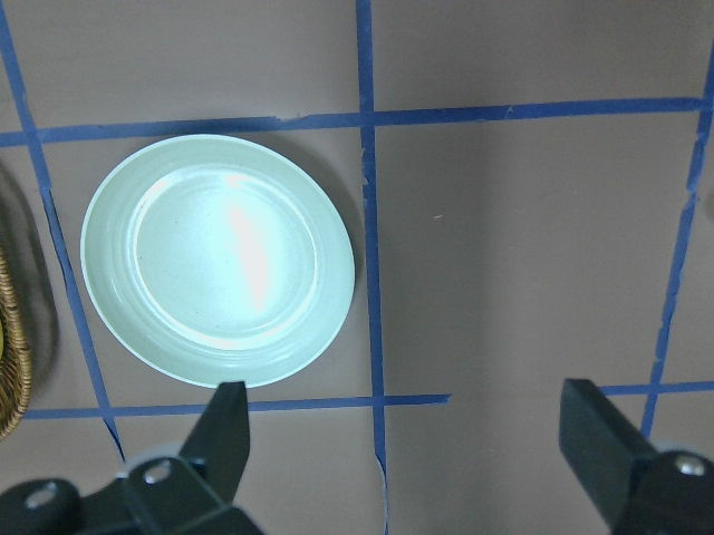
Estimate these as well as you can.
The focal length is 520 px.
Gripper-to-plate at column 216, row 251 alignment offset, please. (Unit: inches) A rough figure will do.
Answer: 5 inches to the left, then 0 inches up
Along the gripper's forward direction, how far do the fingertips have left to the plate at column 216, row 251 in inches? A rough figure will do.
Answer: 9 inches
